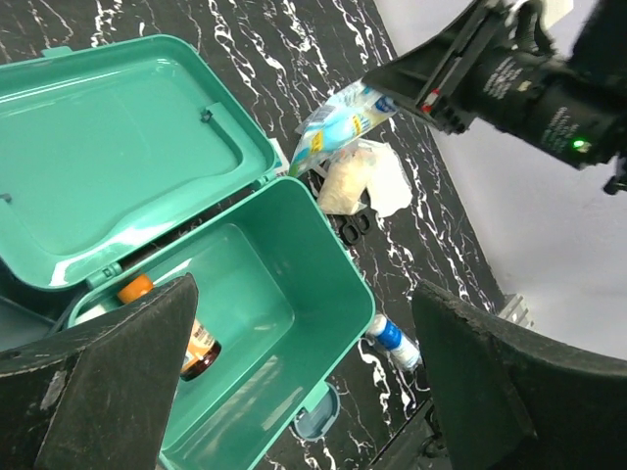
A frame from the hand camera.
Prompt: What depth does the camera see the white bottle at pixel <406, 352> at?
Response: 50.9 cm.

Prompt: What is the Euclidean distance from the gripper fingertips to the brown bottle at pixel <203, 348>?
Response: 21.8 cm.

Prompt: How far to the left or right of where the gripper is pointing is the white bottle at pixel <406, 352>?
Response: 13.3 cm right.

